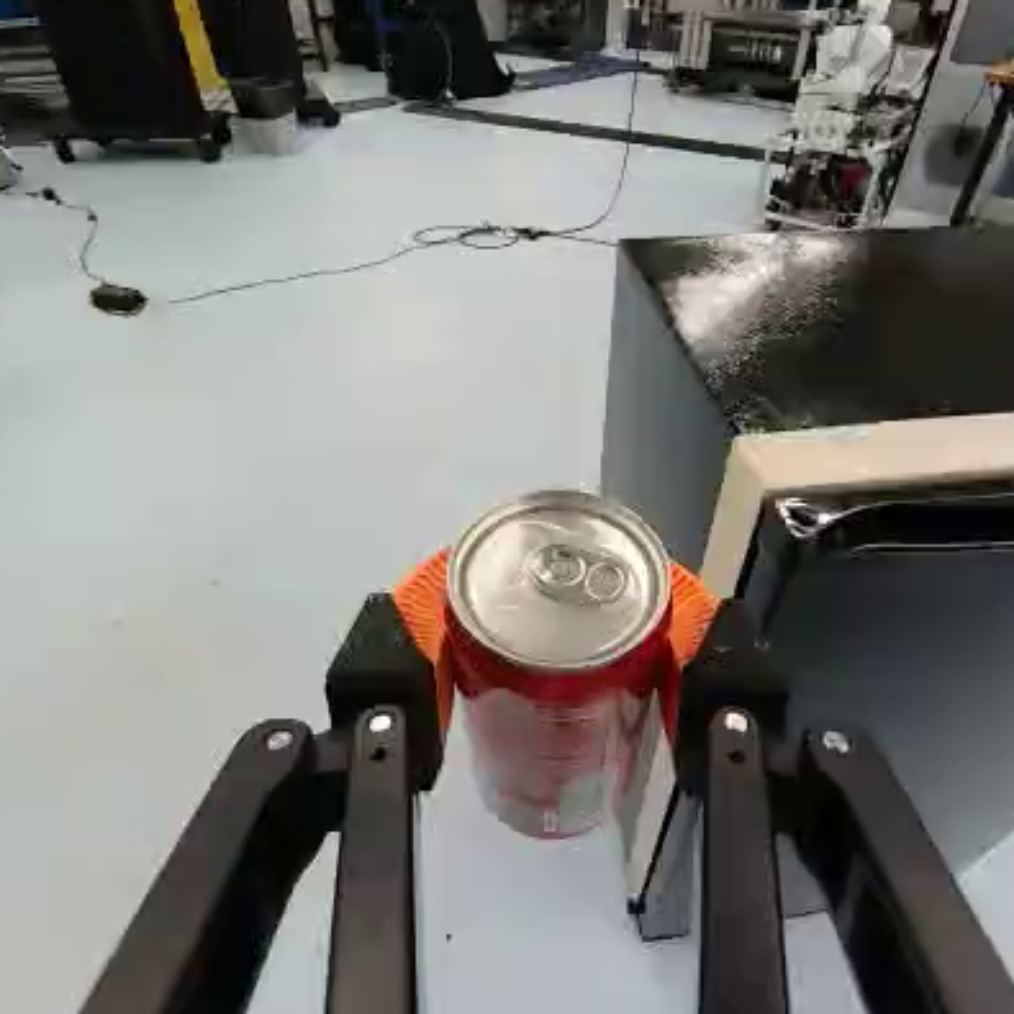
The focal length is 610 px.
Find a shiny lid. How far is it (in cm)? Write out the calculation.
Pixel: (558, 576)
Opposite edges: (447, 581), (668, 581)
Size in pixels = 668 - 447 = 221 px
Real size: about 5.9 cm
Distance from the camera = focal length * real size / size in pixels = 610 * 5.9 / 221 = 16.3 cm
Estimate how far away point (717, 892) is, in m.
0.095
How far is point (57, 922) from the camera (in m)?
0.786
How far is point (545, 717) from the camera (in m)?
0.157
